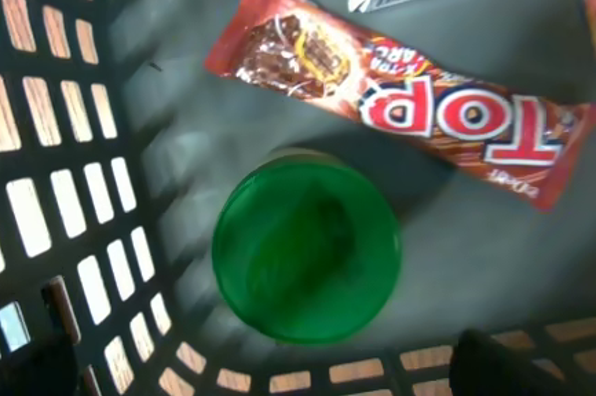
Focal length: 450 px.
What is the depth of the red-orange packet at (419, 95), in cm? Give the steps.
True size: about 17.8 cm
Endpoints: (235, 19), (575, 160)
Size in the image = sqrt((575 - 235)^2 + (160 - 19)^2) = 368 px
Distance from the camera = focal length * true size / size in the image = 450 * 17.8 / 368 = 21.8 cm
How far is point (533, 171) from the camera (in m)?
0.207
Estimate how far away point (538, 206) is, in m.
0.214
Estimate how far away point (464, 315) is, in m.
0.242
